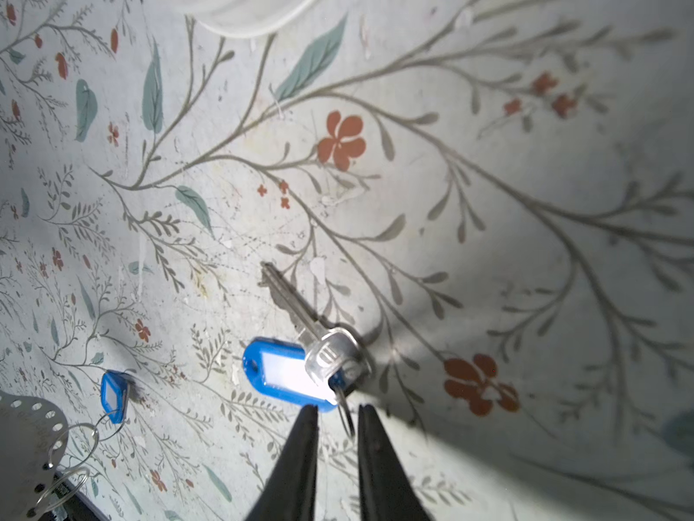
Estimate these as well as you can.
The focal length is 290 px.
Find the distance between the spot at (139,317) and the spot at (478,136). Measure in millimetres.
~191 mm.
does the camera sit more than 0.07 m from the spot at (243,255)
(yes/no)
Yes.
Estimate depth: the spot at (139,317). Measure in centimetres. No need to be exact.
~17 cm.
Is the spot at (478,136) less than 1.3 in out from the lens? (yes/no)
No.
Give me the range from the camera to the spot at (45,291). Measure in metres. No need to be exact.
~0.23 m.
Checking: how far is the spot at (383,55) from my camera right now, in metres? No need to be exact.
~0.07 m.
